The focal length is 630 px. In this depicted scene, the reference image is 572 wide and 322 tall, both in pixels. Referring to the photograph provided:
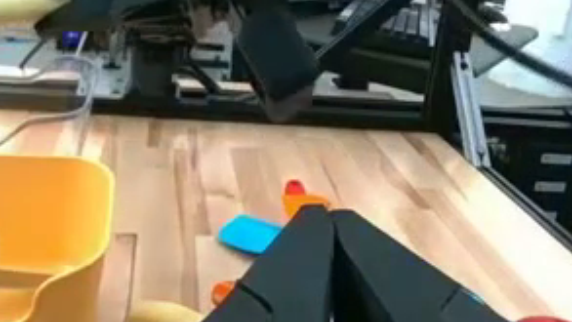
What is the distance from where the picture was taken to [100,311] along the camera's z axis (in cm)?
40.7

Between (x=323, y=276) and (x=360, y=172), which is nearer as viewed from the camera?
(x=323, y=276)

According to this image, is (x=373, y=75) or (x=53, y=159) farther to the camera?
(x=373, y=75)

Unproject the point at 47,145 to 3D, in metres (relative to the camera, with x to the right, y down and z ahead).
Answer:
(-0.235, -0.016, 0.617)

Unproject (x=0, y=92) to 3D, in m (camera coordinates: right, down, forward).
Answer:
(-0.314, -0.075, 0.683)

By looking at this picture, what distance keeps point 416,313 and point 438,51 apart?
0.777 metres

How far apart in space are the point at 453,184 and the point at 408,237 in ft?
0.423

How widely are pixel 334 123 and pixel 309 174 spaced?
16.5 centimetres

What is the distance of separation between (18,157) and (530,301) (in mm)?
371

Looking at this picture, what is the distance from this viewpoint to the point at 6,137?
61.7cm

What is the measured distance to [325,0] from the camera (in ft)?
3.783

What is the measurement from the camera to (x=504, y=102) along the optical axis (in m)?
0.906

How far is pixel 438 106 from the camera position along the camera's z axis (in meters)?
0.817

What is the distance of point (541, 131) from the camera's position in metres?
0.854

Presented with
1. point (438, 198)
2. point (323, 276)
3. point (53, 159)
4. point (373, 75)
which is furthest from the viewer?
point (373, 75)

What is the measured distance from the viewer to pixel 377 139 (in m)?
0.731

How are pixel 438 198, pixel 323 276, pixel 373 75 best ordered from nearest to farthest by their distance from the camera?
1. pixel 323 276
2. pixel 438 198
3. pixel 373 75

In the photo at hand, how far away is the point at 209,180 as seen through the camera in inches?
23.22

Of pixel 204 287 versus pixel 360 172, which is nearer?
pixel 204 287

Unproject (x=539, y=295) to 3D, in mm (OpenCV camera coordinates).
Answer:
(190, 100, 483)

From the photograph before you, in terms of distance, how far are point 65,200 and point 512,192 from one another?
442 mm

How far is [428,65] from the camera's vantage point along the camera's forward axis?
2.888 ft
